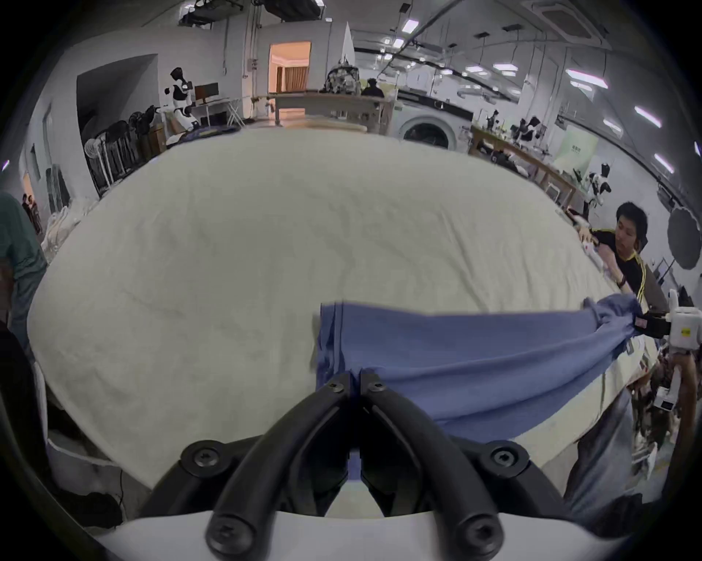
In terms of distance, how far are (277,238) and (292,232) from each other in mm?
23

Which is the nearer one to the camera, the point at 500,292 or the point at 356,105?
the point at 500,292

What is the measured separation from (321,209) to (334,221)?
35mm

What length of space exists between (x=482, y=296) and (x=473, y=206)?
0.281 m

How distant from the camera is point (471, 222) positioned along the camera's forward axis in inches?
14.12

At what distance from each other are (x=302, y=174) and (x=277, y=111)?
1462 millimetres

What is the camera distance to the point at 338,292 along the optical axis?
0.707ft

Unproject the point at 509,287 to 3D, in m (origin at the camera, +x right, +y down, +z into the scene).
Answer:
(0.245, 0.009, 0.262)

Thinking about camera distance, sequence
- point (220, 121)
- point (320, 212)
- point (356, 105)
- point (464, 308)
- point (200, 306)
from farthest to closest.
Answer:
point (220, 121)
point (356, 105)
point (320, 212)
point (464, 308)
point (200, 306)

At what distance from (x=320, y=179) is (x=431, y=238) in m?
0.238

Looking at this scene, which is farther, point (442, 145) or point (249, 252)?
point (442, 145)

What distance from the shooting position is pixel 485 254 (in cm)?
30.1

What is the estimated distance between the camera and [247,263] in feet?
0.715

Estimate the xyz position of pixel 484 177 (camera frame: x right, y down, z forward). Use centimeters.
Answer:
(51.0, -39.9, 62.9)

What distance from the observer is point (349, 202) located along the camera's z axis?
331 mm

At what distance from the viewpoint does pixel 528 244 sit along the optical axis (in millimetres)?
357

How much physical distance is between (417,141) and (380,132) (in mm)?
281

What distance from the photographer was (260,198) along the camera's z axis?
11.95 inches

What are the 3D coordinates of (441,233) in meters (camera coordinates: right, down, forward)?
(0.147, -0.079, 0.315)

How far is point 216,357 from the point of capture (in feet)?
0.504

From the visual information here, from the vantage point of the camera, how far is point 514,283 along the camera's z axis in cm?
26.9

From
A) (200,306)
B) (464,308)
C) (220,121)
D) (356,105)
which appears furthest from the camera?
(220,121)

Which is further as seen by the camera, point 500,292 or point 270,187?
point 270,187
